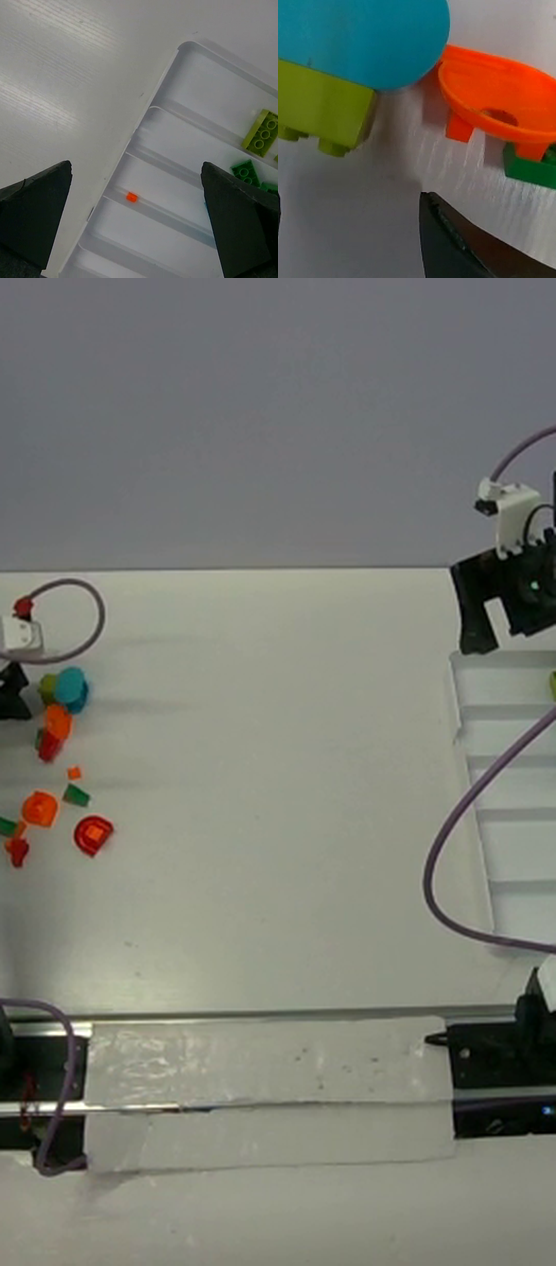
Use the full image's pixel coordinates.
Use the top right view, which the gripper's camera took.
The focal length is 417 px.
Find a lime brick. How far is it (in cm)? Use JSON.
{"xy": [318, 104], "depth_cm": 12.5}
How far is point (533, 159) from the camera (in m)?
0.135
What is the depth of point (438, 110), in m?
0.153
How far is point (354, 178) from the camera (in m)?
0.159
